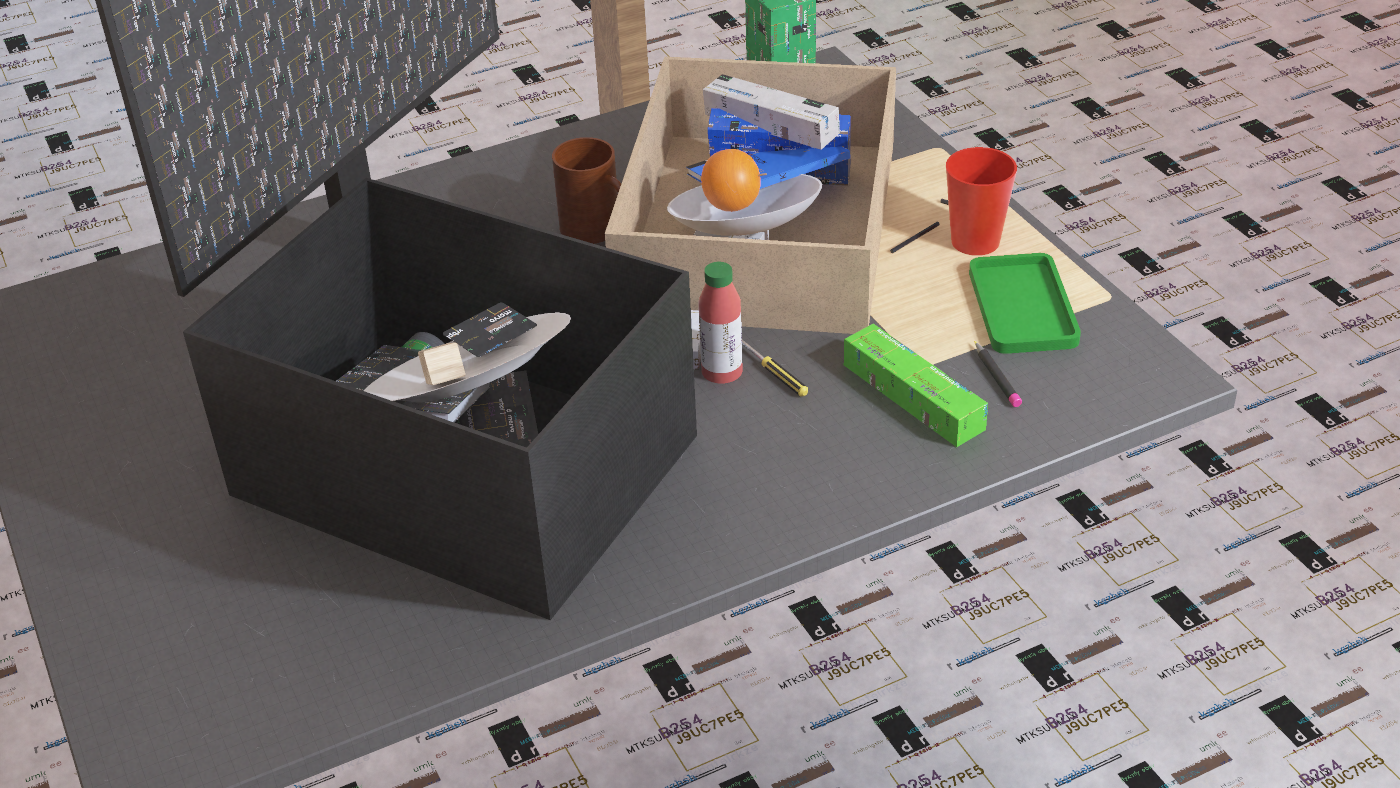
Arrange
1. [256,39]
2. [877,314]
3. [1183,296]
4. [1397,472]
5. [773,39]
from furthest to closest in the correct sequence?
[1183,296] → [1397,472] → [773,39] → [877,314] → [256,39]

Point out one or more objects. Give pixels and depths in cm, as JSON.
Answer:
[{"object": "tray", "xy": [1024, 303], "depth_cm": 208.5}]

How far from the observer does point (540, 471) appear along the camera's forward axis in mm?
1626

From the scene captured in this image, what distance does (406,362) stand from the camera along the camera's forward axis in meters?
1.880

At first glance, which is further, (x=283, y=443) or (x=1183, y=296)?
(x=1183, y=296)

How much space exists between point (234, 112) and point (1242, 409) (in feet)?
6.229

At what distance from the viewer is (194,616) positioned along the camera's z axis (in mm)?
1756

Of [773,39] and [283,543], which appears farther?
[773,39]

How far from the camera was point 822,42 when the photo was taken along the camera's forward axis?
13.533 ft

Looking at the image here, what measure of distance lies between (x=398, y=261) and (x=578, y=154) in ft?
1.060

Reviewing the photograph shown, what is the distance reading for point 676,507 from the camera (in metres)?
1.850

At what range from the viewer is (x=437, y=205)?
1908 mm

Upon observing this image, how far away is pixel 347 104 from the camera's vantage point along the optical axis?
206.8 centimetres

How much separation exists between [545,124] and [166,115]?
2.120 m

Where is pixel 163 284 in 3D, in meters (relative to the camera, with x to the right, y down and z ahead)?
(-0.655, -0.134, 2.181)

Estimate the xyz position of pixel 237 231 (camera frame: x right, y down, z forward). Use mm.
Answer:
(-506, -178, 1958)

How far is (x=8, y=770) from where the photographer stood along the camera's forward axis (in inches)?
102.09

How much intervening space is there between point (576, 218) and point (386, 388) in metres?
0.460
